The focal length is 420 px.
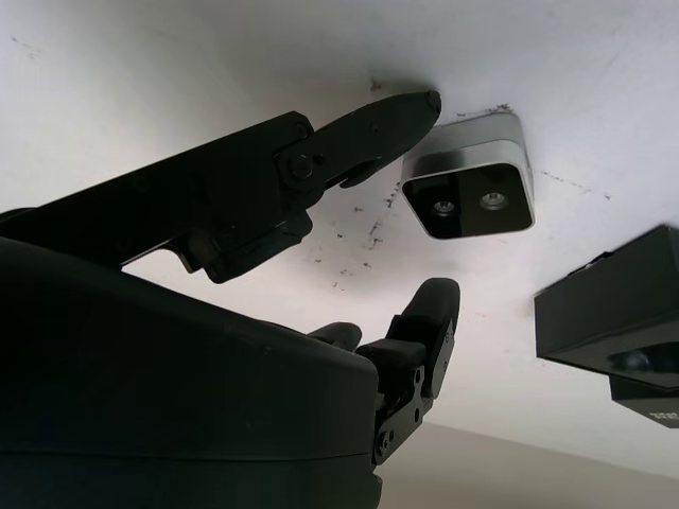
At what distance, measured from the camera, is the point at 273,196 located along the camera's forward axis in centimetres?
8.9

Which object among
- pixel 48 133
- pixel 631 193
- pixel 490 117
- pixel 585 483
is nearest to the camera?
pixel 490 117

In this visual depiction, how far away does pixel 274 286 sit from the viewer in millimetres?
314

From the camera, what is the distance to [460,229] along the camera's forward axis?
16.2cm

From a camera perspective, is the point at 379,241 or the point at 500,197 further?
the point at 379,241

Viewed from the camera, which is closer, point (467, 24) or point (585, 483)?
point (467, 24)

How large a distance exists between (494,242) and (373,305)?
0.13 meters

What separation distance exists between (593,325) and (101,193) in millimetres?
203

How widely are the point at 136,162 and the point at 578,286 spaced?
229 mm

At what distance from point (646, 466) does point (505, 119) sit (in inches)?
35.82

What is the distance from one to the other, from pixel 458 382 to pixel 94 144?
1.371 feet

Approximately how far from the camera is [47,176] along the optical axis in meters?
0.23

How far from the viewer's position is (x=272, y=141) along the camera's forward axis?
0.09 meters

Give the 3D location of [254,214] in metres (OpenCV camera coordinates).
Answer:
(-0.019, -0.008, 0.086)

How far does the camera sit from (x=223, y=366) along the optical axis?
0.06 meters

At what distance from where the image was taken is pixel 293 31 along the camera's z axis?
12.8cm

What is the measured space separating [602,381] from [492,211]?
0.32 metres

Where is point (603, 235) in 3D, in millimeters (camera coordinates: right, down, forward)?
(116, -9, 188)

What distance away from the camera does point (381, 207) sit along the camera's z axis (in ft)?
0.67

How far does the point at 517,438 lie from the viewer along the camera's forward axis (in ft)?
2.44

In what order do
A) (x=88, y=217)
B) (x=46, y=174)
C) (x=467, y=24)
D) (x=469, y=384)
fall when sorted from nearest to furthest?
(x=88, y=217) → (x=467, y=24) → (x=46, y=174) → (x=469, y=384)

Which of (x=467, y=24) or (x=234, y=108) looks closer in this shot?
(x=467, y=24)

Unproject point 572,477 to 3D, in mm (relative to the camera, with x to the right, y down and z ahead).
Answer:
(475, 472, 877)
